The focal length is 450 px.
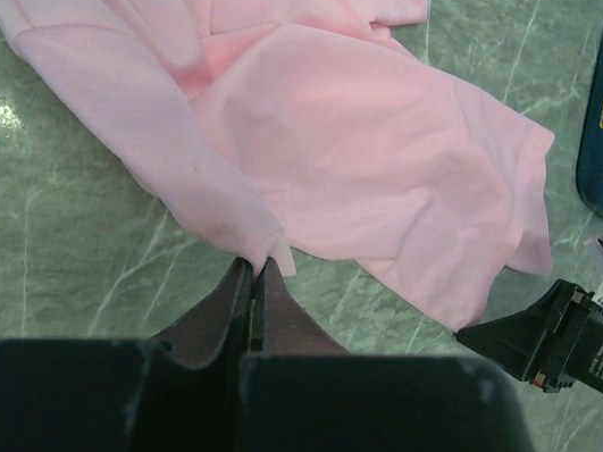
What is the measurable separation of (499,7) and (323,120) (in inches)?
11.01

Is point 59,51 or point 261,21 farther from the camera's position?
point 261,21

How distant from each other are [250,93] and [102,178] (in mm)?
113

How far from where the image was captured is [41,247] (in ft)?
0.860

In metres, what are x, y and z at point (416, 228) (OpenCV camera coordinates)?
(0.107, 0.002, 0.425)

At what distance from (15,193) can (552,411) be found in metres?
0.687

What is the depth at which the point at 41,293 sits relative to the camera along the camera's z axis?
265 mm

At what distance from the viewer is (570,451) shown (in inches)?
26.23

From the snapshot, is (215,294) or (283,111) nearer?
(215,294)

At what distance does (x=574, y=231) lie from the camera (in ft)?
2.005

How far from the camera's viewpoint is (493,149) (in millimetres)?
448

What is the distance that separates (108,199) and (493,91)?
1.350ft

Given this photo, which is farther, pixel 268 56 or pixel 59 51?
pixel 268 56

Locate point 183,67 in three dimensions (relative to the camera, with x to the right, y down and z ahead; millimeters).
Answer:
(-75, -101, 275)

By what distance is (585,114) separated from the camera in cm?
59.8

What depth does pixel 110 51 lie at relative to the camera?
0.223 metres

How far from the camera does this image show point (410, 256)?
1.398ft

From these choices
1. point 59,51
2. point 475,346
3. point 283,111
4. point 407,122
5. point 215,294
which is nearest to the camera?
point 215,294

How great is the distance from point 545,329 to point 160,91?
1.261 ft

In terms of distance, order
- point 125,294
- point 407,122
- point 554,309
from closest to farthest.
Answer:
point 125,294 → point 407,122 → point 554,309

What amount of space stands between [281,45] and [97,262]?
193 millimetres

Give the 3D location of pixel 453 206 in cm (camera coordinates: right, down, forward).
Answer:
(14.9, -2.0, 44.4)

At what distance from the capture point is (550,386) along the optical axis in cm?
40.4
